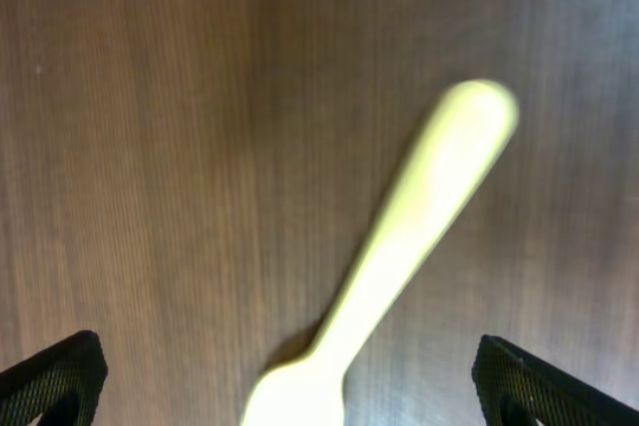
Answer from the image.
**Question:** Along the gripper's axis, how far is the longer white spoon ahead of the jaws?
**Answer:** 0.04 meters

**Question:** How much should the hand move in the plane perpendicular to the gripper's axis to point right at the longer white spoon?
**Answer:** right: 0.00 meters and down: 0.06 meters

